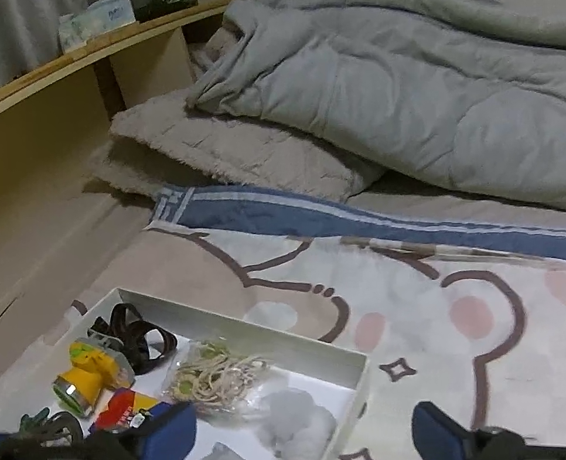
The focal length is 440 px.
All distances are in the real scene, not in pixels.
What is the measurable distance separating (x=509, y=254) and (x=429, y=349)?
136 mm

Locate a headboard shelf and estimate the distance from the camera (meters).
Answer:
(4,93), 0.565 meters

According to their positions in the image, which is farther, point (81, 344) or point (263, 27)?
point (263, 27)

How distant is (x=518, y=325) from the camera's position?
36.6cm

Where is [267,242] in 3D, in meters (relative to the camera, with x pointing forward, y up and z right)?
(0.568, -0.017, -0.020)

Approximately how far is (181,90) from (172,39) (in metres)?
0.28

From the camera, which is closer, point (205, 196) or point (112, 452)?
point (112, 452)

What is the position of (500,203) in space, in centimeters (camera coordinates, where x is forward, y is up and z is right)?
(58.1, 4.8, 31.2)

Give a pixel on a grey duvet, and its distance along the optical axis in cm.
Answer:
[474, 87], 62.0 cm

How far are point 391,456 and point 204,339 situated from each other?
0.23 meters

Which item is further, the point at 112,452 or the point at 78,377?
the point at 78,377

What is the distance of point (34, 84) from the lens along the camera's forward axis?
61.4 cm

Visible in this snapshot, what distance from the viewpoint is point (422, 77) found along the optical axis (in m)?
0.63

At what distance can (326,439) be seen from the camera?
30.7 cm

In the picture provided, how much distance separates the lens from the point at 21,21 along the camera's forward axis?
2.770 feet

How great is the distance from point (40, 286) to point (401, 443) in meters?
0.58

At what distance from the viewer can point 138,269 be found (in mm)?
561

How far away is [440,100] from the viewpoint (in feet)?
1.97

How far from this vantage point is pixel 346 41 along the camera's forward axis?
2.247 feet
